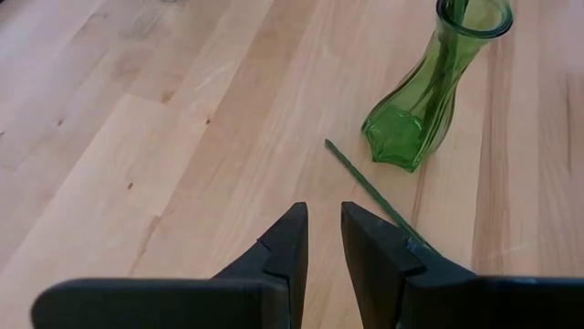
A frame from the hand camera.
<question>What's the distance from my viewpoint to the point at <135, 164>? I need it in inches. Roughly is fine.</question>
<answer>About 10 in.</answer>
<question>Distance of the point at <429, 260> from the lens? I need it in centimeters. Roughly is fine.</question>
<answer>I'd say 6 cm.</answer>
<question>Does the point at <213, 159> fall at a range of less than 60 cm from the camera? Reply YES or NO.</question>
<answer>YES</answer>
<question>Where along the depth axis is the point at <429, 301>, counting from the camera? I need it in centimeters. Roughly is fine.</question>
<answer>I'd estimate 5 cm.</answer>
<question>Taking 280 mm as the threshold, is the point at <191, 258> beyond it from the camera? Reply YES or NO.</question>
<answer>NO</answer>
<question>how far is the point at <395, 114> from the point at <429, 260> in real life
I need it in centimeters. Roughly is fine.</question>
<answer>18 cm or so.</answer>
